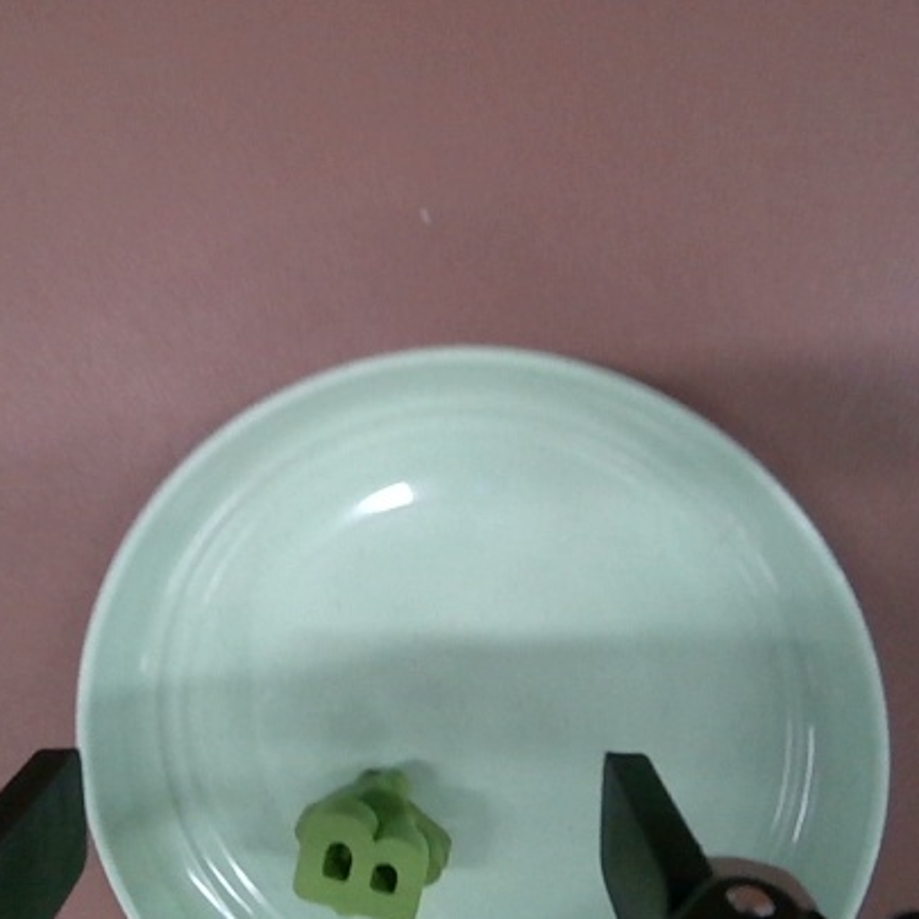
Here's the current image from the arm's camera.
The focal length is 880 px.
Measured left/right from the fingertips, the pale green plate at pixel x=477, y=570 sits 3 cm to the right.
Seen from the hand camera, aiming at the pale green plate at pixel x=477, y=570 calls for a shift up.
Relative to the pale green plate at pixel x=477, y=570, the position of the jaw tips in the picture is lower.
